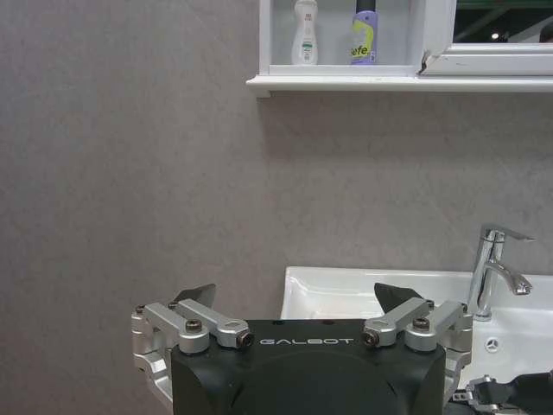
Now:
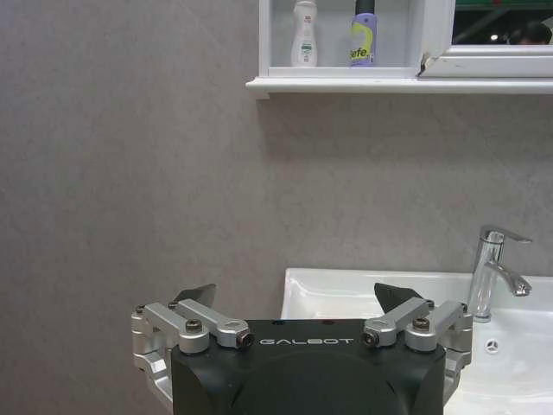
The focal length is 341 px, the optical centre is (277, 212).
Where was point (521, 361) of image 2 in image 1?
[522, 360]
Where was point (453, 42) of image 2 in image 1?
[454, 41]
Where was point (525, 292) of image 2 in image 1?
[526, 291]
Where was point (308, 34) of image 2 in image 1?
[309, 32]
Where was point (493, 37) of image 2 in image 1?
[494, 36]
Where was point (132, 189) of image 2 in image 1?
[132, 188]
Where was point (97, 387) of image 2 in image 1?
[97, 386]
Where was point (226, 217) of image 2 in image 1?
[226, 216]
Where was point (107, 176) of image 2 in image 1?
[107, 175]
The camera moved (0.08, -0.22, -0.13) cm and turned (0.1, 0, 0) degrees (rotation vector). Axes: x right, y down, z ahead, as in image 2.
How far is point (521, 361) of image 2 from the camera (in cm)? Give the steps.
Match in image 1: (522, 360)
Lens distortion: small
Without the rotation = (522, 360) rotated by (-0.1, 0, 0) degrees = (522, 361)
Shift in x = 522 - 521 = 1 px, too small to triangulate
Depth ~ 63.6 cm
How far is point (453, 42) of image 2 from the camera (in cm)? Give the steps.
Match in image 1: (454, 41)
Lens distortion: small
Without the rotation = (454, 41) rotated by (-0.1, 0, 0) degrees = (454, 42)
Shift in x = 454 - 453 = 1 px, too small to triangulate
Depth ~ 60.0 cm
